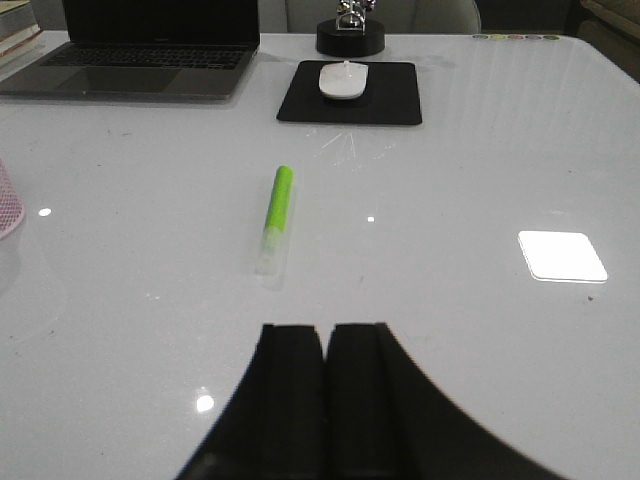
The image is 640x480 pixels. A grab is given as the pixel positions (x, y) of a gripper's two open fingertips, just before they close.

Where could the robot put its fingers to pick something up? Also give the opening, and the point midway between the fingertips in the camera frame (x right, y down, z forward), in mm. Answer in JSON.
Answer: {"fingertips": [[258, 203], [301, 205]], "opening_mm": 37, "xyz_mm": [-31, -20, 417]}

